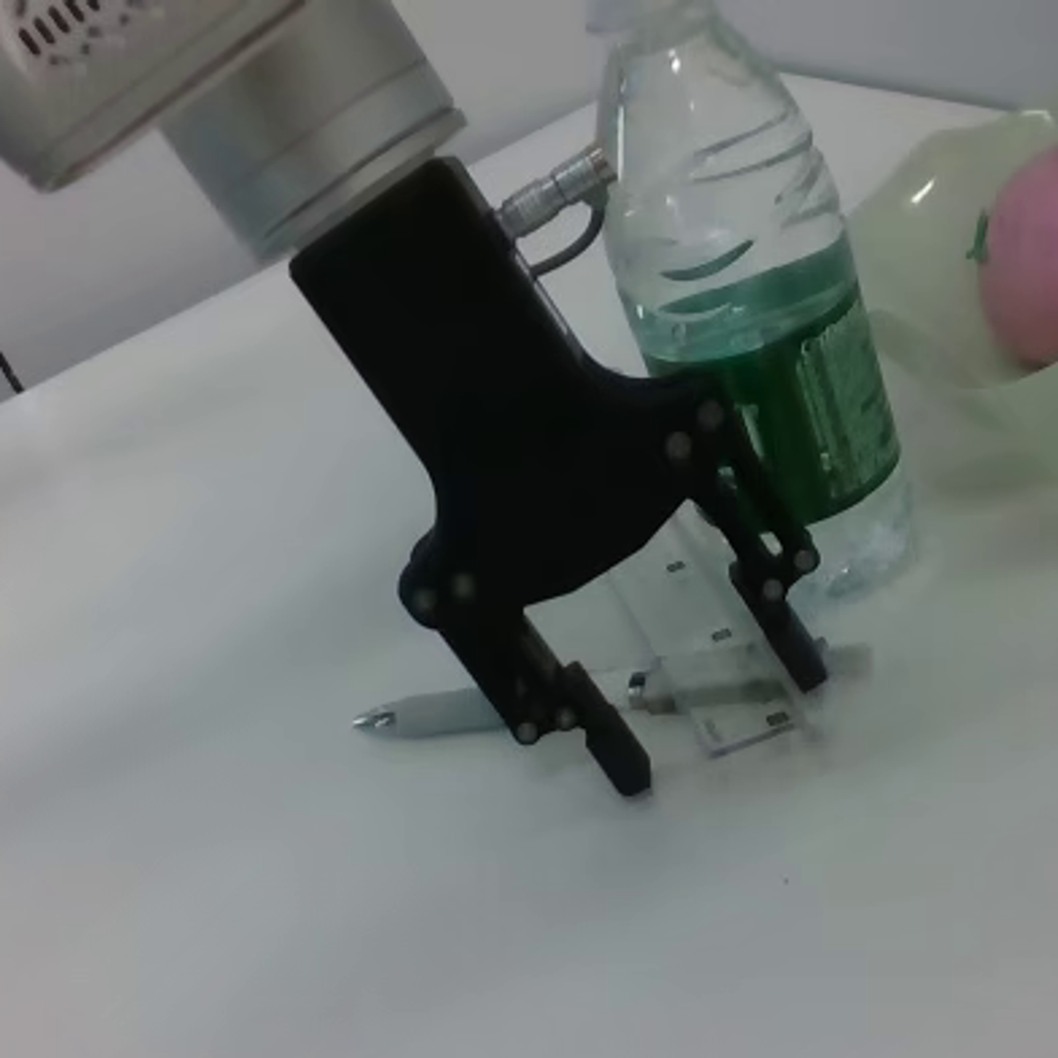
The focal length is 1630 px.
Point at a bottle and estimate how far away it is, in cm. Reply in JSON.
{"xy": [730, 255], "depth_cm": 39.6}
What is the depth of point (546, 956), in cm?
37.9
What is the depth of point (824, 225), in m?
0.40
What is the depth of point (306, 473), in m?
0.64
